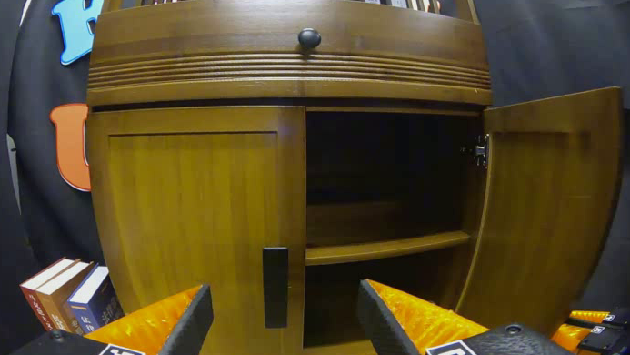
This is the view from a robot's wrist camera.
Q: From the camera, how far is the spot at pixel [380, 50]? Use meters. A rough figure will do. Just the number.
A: 0.32
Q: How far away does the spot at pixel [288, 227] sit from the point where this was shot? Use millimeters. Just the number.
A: 346
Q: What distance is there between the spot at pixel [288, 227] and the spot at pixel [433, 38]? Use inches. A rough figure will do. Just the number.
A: 14
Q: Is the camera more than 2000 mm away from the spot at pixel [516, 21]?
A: No
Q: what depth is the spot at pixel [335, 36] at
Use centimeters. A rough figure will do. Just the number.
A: 31
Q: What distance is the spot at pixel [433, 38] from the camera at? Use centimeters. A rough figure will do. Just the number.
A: 33
